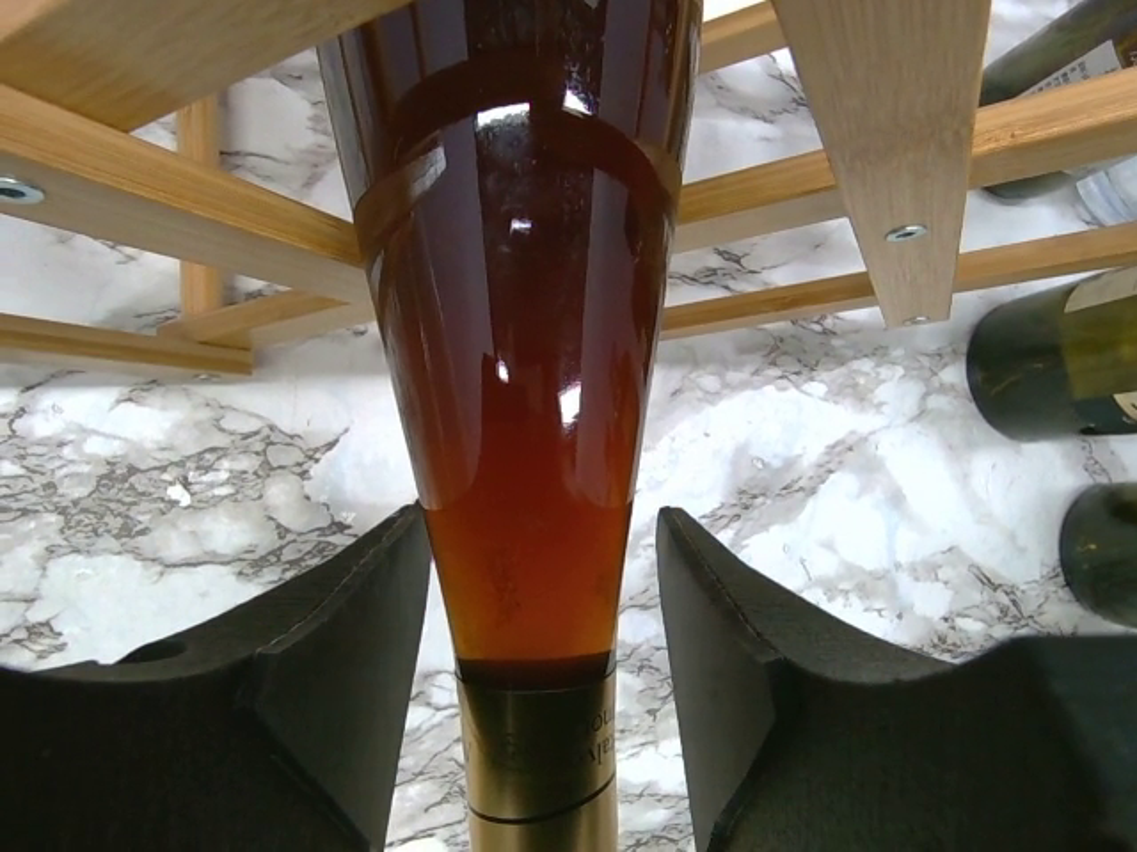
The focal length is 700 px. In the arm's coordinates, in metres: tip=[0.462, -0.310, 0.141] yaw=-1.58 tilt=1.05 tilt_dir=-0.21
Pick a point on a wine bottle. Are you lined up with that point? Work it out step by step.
Wine bottle: pixel (1098, 528)
Where the gripper would land, going straight down: (543, 522)
Offset right in the picture ≈ 0.320 m
Offset up in the picture ≈ 0.000 m
Picture right, in the arm's axes = (cos(yaw), sin(yaw)) = (cos(-1.58), sin(-1.58)) = (-0.009, -1.000)
Picture up, in the arm's axes = (-sin(yaw), cos(yaw)) = (1.000, -0.009)
Move = offset right × picture right + offset up × picture up = 0.320 × (-0.009, -1.000) + 0.000 × (1.000, -0.009) = (-0.003, -0.320) m
New position = tip + move = (0.462, -0.310) + (-0.003, -0.320) = (0.459, -0.630) m
Distance to move = √((-0.003)² + (-0.320)²) = 0.320 m
Lined up (within 0.02 m)? 0.320 ≥ 0.02, so no
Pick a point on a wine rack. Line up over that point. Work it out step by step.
Wine rack: pixel (93, 70)
Where the gripper would land, going straight down: (543, 522)
Offset right in the picture ≈ -0.073 m
Offset up in the picture ≈ 0.053 m
Picture right, in the arm's axes = (cos(yaw), sin(yaw)) = (cos(-1.58), sin(-1.58)) = (-0.009, -1.000)
Picture up, in the arm's axes = (-sin(yaw), cos(yaw)) = (1.000, -0.009)
Move = offset right × picture right + offset up × picture up = -0.073 × (-0.009, -1.000) + 0.053 × (1.000, -0.009) = (0.054, 0.073) m
New position = tip + move = (0.462, -0.310) + (0.054, 0.073) = (0.516, -0.237) m
Distance to move = √(0.054² + 0.073²) = 0.091 m
Lined up to begin with (within 0.02 m)? 0.091 ≥ 0.02, so no
